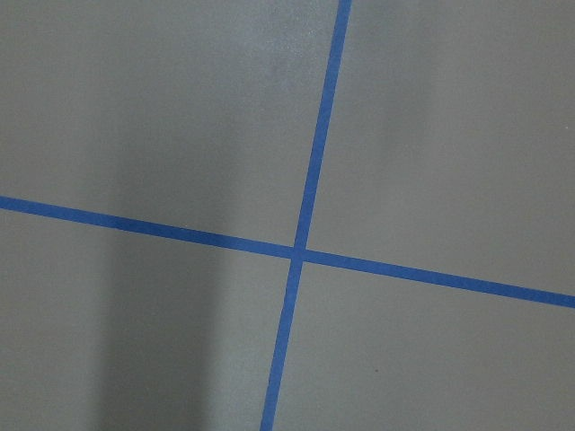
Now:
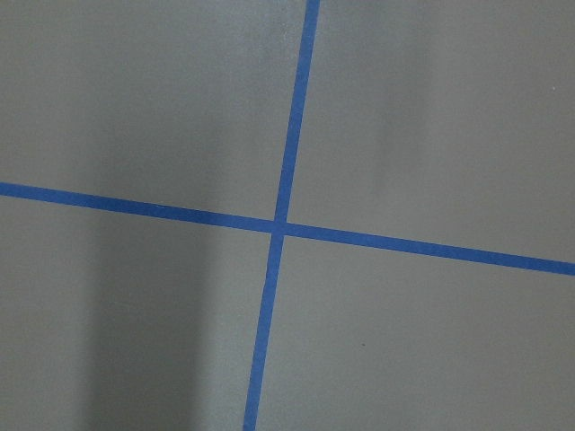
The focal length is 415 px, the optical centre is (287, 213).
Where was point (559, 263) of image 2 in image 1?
[568, 296]
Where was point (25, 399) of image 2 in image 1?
[46, 412]
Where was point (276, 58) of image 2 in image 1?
[301, 92]
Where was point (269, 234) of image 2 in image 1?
[288, 260]
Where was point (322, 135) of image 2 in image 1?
[342, 166]
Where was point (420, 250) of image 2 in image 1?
[433, 279]
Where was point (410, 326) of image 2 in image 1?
[422, 353]
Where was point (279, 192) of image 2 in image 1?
[300, 219]
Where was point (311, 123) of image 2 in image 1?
[332, 154]
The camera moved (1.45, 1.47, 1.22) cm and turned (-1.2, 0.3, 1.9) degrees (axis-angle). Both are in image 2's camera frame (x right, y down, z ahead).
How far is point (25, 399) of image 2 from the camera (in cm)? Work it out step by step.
In image 1: (46, 412)
Lens distortion: small
Corrected for the turn = (46, 412) rotated by (1.2, -0.3, -1.9) degrees = (52, 410)
Parallax in x = 52 − 25 = 27 px
Pixels from centre = 52 − 287 = -235 px
Depth = (focal length × move right − pixels from centre × move ahead) ÷ parallax = (415 × 1.45 − (-235) × 1.22) ÷ 27 = (601.75 − (-286.7)) ÷ 27 = 888.45 ÷ 27 = 32.9 cm
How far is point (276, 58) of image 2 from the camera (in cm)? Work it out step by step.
In image 1: (301, 92)
Lens distortion: small
Corrected for the turn = (301, 92) rotated by (1.2, -0.3, -1.9) degrees = (295, 82)
Parallax in y = 82 − 58 = 24 px
Pixels from centre = 82 − 213 = -131 px
Depth = (focal length × move down − pixels from centre × move ahead) ÷ parallax = (415 × 1.47 − (-131) × 1.22) ÷ 24 = (610.05 − (-159.82)) ÷ 24 = 769.87 ÷ 24 = 32.1 cm
